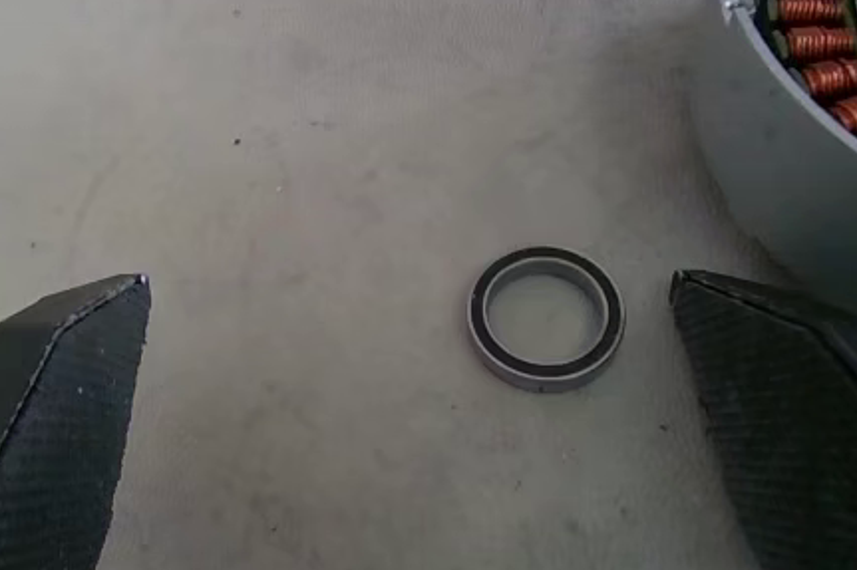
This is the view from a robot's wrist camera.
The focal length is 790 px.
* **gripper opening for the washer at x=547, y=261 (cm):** 2.0
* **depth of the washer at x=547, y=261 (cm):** 10.8
